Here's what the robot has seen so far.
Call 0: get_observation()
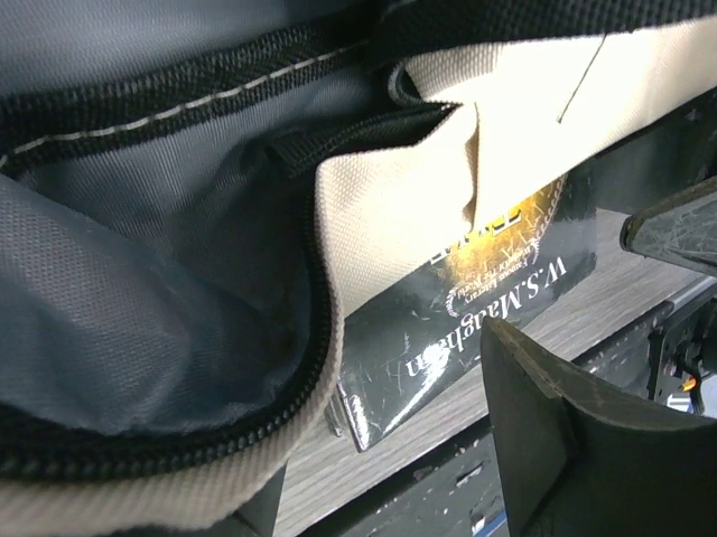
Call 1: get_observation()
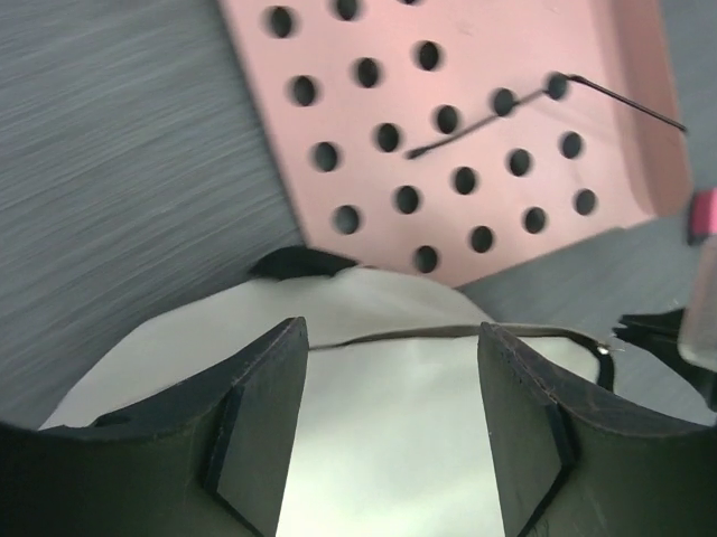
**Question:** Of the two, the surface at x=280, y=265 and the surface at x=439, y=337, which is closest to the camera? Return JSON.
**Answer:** {"answer": "surface at x=439, y=337"}

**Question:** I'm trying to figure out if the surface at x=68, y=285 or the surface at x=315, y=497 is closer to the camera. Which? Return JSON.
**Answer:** {"answer": "surface at x=315, y=497"}

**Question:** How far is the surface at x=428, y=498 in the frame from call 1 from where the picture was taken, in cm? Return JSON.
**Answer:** {"answer_cm": 24.9}

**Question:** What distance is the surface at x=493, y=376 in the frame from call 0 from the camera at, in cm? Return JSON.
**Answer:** {"answer_cm": 12.0}

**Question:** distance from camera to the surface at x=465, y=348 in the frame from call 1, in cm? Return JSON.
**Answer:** {"answer_cm": 21.5}

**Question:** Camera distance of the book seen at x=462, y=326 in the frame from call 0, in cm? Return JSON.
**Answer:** {"answer_cm": 17.1}

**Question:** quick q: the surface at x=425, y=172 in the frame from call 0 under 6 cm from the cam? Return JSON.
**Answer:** {"answer": false}

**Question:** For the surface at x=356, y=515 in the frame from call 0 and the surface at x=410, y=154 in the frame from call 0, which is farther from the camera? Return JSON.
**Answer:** {"answer": "surface at x=356, y=515 in the frame from call 0"}

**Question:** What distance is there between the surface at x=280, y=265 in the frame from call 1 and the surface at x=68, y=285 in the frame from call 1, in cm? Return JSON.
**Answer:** {"answer_cm": 12.8}

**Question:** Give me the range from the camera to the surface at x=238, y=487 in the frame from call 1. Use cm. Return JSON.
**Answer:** {"answer_cm": 8.7}

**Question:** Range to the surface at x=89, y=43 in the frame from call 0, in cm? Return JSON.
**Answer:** {"answer_cm": 8.1}

